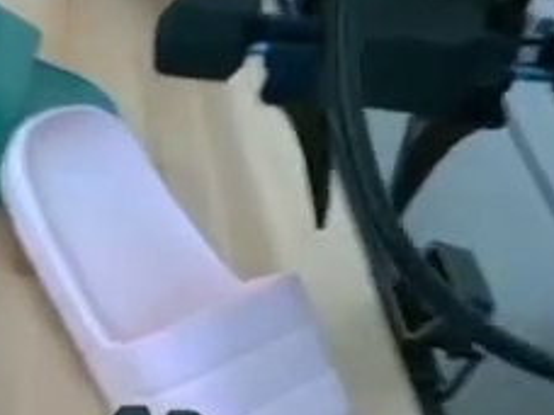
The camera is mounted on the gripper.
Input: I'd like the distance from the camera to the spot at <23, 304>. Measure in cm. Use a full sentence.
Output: The depth of the spot at <23, 304> is 35.4 cm.
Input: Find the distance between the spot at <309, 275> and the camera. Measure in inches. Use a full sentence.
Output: From the lens, the spot at <309, 275> is about 18.7 in away.
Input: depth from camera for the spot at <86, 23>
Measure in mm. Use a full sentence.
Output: From where the picture was taken, the spot at <86, 23> is about 525 mm away.
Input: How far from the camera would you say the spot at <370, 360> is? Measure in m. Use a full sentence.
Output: From the lens, the spot at <370, 360> is about 0.454 m away.
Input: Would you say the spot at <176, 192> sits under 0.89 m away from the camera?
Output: Yes.
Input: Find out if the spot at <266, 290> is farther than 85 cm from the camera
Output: No.
